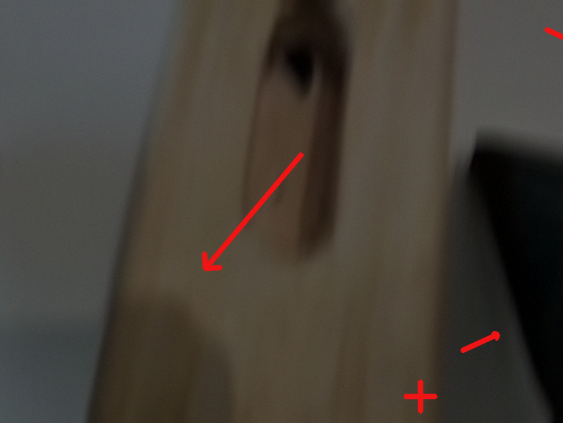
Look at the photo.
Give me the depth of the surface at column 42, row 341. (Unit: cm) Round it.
9 centimeters
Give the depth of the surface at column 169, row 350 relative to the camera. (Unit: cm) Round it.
7 centimeters
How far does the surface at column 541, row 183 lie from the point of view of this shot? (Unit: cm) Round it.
8 centimeters
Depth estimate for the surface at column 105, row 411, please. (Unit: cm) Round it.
7 centimeters
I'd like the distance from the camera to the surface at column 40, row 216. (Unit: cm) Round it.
9 centimeters
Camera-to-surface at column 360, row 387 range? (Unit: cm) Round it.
7 centimeters
